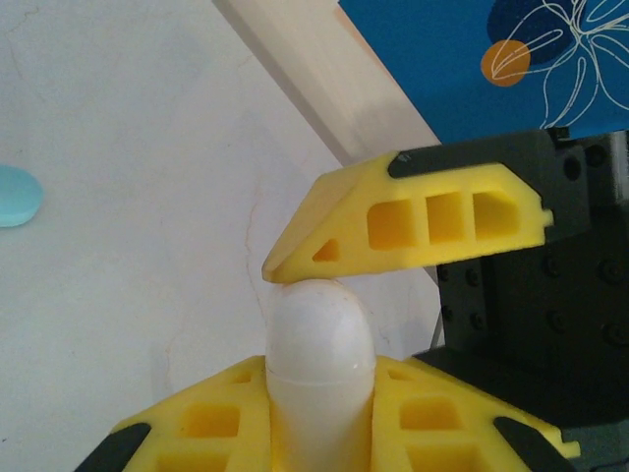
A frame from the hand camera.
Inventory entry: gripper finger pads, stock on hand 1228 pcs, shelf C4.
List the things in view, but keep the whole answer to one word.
Gripper
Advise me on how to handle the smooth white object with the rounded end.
Hold it gently but firmly around its sides so the smooth surface doesn't slip.
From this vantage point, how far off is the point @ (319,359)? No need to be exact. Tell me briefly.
7 cm.
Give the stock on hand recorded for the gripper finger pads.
The recorded stock on hand is 1228 pcs.
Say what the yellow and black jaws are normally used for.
Gripping and holding objects
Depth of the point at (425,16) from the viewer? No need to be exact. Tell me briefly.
Roughly 55 cm from the viewpoint.
